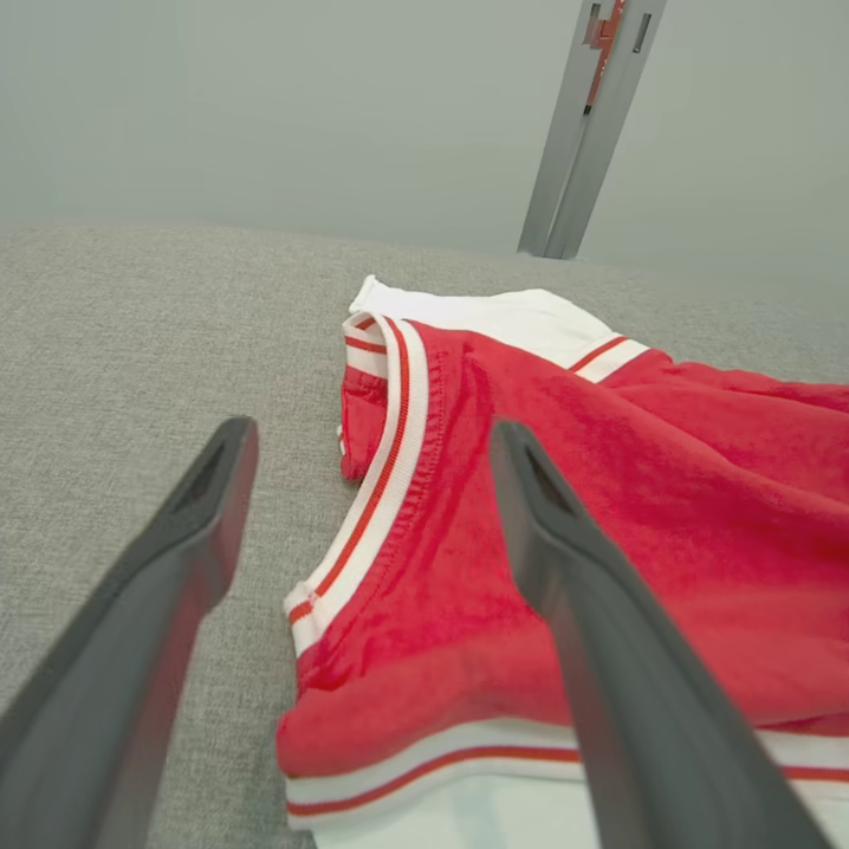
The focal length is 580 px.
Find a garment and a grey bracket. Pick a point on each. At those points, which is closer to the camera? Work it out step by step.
Garment: at (847, 524), depth: about 18.4 cm
Grey bracket: at (584, 128), depth: about 61.4 cm
Comparison: 18.4 < 61.4
Answer: garment
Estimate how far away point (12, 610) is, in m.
0.173
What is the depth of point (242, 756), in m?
0.150
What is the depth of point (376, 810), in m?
0.142
